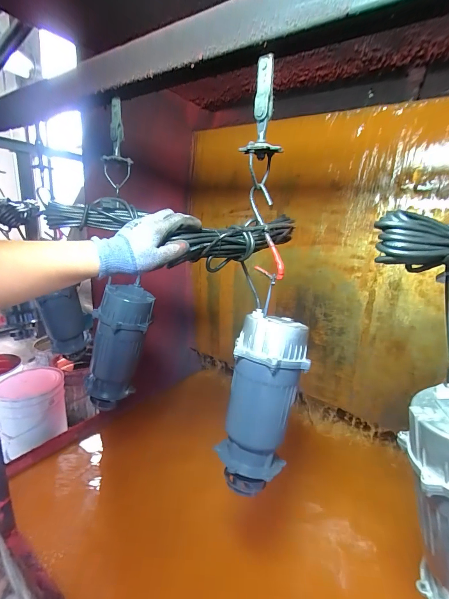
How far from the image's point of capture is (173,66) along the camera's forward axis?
568mm

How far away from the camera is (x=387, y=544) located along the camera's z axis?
0.981 m

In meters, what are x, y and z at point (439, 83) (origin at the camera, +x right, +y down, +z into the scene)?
(0.744, -0.745, 1.023)

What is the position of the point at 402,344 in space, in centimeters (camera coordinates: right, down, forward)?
(68.0, 17.0, 113.0)

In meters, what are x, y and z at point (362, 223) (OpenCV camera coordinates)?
(0.525, -0.288, 1.125)

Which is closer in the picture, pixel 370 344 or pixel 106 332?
pixel 106 332

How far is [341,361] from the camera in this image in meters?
1.282

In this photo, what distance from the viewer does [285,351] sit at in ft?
1.922

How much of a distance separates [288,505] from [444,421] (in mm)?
982

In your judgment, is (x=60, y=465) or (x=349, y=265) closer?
(x=349, y=265)

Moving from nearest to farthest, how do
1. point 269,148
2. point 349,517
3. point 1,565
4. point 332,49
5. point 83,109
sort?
point 269,148 → point 83,109 → point 332,49 → point 349,517 → point 1,565

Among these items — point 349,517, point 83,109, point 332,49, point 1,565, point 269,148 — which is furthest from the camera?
point 1,565

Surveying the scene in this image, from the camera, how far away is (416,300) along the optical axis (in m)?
1.062

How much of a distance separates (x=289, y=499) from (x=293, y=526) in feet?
0.282

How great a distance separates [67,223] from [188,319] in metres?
1.168

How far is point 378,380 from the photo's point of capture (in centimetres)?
122.9

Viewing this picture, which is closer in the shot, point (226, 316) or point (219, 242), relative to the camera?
point (219, 242)

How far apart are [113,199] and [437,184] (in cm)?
106.0

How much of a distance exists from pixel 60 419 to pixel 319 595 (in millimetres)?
1252

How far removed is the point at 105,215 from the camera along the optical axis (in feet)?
2.290

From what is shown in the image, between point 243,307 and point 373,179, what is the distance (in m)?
0.850

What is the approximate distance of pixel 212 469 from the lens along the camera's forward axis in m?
1.204

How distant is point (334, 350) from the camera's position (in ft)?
4.195
